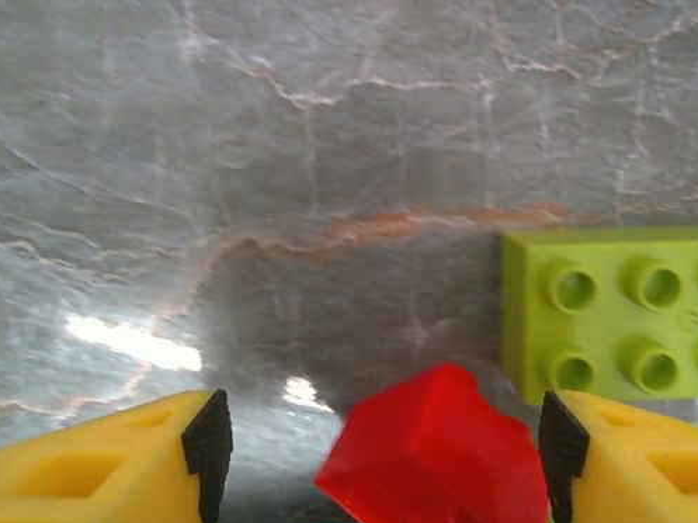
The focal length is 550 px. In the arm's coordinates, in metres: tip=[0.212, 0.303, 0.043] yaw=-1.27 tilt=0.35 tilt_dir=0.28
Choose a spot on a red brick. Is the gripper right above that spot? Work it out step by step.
Red brick: pixel (440, 474)
Where the gripper would land: (382, 353)
Error right in the image ≈ 0.009 m
Error up in the image ≈ -0.010 m
Image right, in the arm's axes = (cos(yaw), sin(yaw)) = (cos(-1.27), sin(-1.27)) = (0.296, -0.955)
Image up, in the arm's axes = (-sin(yaw), cos(yaw)) = (0.955, 0.296)
Move = error right × image right + error up × image up = 0.009 × (0.296, -0.955) + (-0.010) × (0.955, 0.296) = (-0.007, -0.012) m
Goal = tip + move = (0.212, 0.303) + (-0.007, -0.012) = (0.205, 0.291) m
Distance to move = √((-0.007)² + (-0.012)²) = 0.014 m
Lined up (within 0.02 m)? 0.014 < 0.02, so yes
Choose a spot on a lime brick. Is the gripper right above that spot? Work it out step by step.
Lime brick: pixel (670, 312)
Where the gripper would land: (382, 353)
Error right in the image ≈ 0.054 m
Error up in the image ≈ 0.015 m
Image right, in the arm's axes = (cos(yaw), sin(yaw)) = (cos(-1.27), sin(-1.27)) = (0.296, -0.955)
Image up, in the arm's axes = (-sin(yaw), cos(yaw)) = (0.955, 0.296)
Move = error right × image right + error up × image up = 0.054 × (0.296, -0.955) + 0.015 × (0.955, 0.296) = (0.030, -0.047) m
Goal = tip + move = (0.212, 0.303) + (0.030, -0.047) = (0.242, 0.256) m
Distance to move = √(0.030² + (-0.047)²) = 0.056 m
Lined up (within 0.02 m)? 0.056 ≥ 0.02, so no
